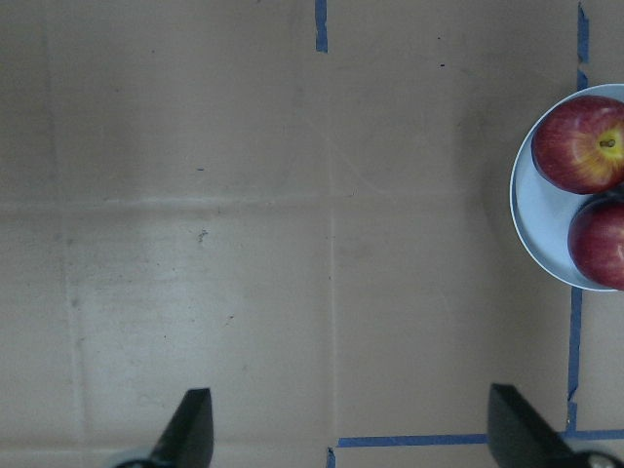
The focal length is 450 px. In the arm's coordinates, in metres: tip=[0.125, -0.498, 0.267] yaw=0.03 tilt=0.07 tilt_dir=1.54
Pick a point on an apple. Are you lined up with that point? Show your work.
Apple: at (577, 145)
Going straight down, the gripper lands at: (328, 286)
Error right in the picture ≈ 0.191 m
Error up in the picture ≈ 0.115 m
Picture right, in the arm's axes = (cos(yaw), sin(yaw)) = (cos(0.03), sin(0.03)) = (1.000, 0.030)
Picture up, in the arm's axes = (-sin(yaw), cos(yaw)) = (-0.030, 1.000)
Move = error right · picture right + error up · picture up = 0.191 · (1.000, 0.030) + 0.115 · (-0.030, 1.000) = (0.188, 0.121) m
Target = tip + move = (0.125, -0.498) + (0.188, 0.121) = (0.313, -0.377) m
Distance to move = √(0.188² + 0.121²) = 0.224 m
Lined up (within 0.02 m)? 0.224 ≥ 0.02, so no
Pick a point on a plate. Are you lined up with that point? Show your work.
Plate: at (544, 209)
Going straight down, the gripper lands at: (328, 286)
Error right in the picture ≈ 0.198 m
Error up in the picture ≈ 0.068 m
Picture right, in the arm's axes = (cos(yaw), sin(yaw)) = (cos(0.03), sin(0.03)) = (1.000, 0.030)
Picture up, in the arm's axes = (-sin(yaw), cos(yaw)) = (-0.030, 1.000)
Move = error right · picture right + error up · picture up = 0.198 · (1.000, 0.030) + 0.068 · (-0.030, 1.000) = (0.196, 0.074) m
Target = tip + move = (0.125, -0.498) + (0.196, 0.074) = (0.321, -0.424) m
Distance to move = √(0.196² + 0.074²) = 0.210 m
Lined up (within 0.02 m)? 0.210 ≥ 0.02, so no
